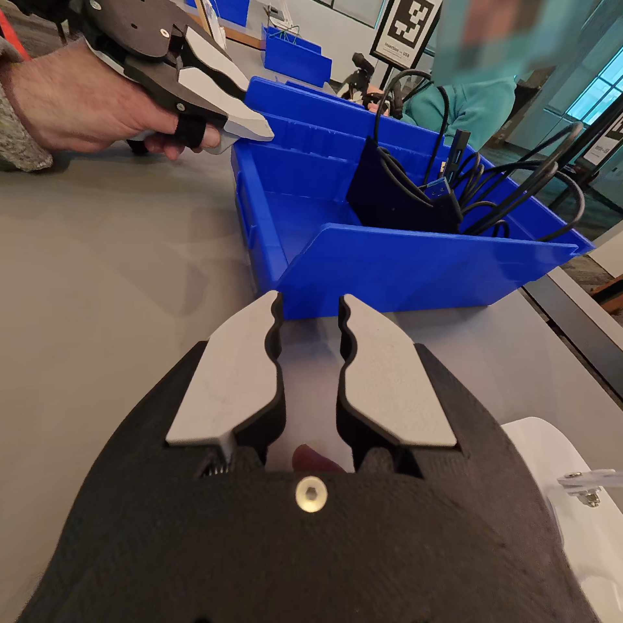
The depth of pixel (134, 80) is 18.8 cm.
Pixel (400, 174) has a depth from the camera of 22.9 cm.
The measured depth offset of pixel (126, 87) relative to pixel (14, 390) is 6.4 cm.
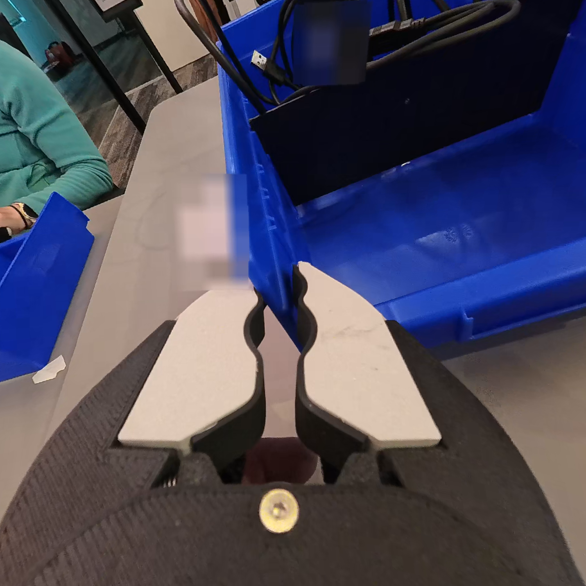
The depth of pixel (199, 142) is 39.6 cm.
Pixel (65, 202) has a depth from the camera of 52.1 cm.
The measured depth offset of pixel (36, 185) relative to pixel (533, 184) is 57.5 cm.
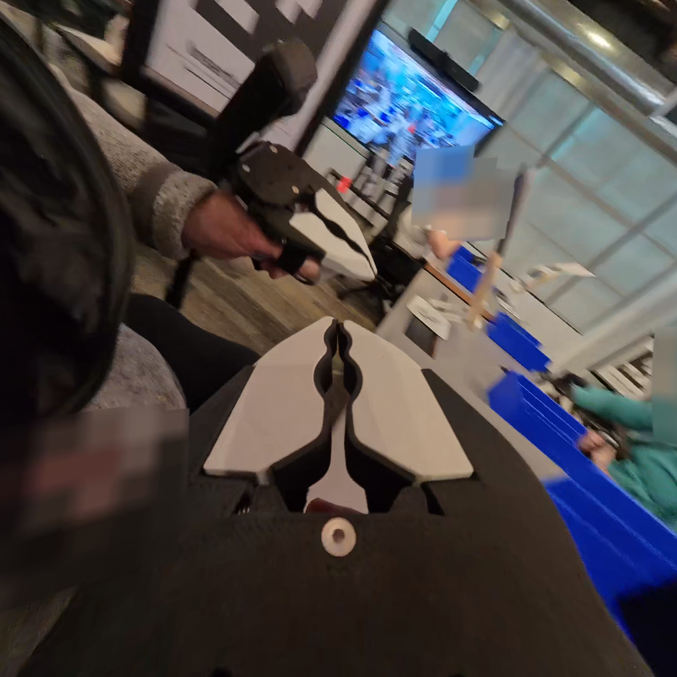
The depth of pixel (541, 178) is 392.3 cm.
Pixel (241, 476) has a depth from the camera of 6.4 cm.
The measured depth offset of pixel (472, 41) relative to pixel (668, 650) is 326.1 cm.
